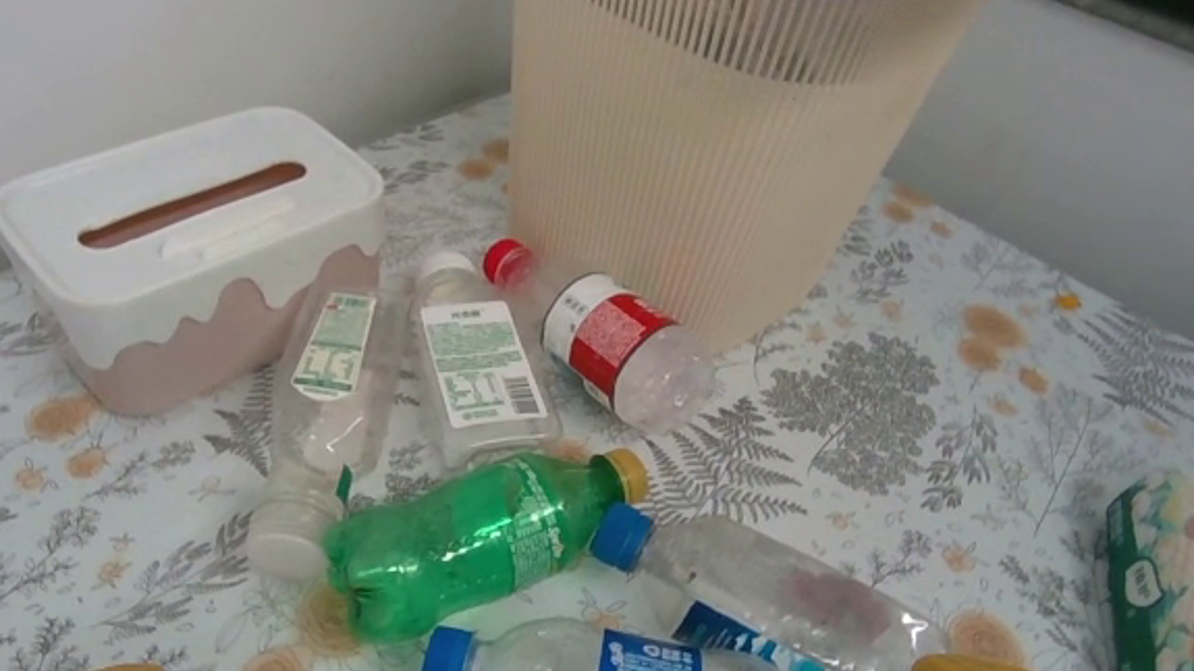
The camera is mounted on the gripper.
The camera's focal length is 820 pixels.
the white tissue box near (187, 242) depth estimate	423 mm
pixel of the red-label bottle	(613, 339)
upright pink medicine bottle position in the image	upright pink medicine bottle not visible
